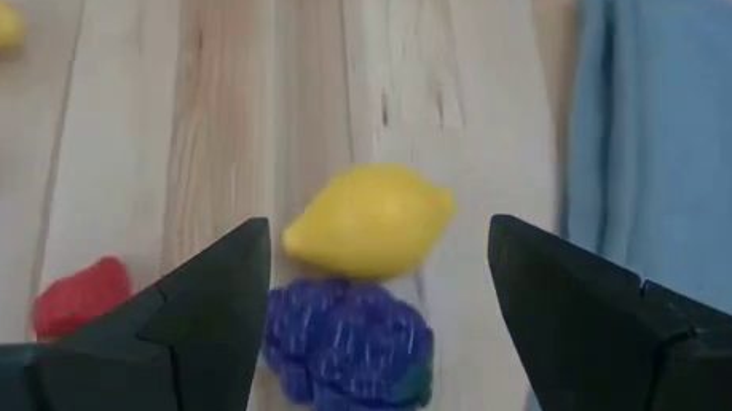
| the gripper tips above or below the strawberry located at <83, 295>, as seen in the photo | above |
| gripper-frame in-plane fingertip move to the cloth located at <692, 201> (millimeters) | 139 right, then 41 down |
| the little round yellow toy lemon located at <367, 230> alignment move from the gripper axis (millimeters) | 1 right, then 34 down |
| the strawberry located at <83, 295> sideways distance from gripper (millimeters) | 93 left |
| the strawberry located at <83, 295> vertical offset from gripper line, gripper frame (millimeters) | 50 down |
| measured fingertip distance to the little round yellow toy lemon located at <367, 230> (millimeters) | 70 |
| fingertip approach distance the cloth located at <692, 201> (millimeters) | 98 |
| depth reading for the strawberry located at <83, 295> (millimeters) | 170 |
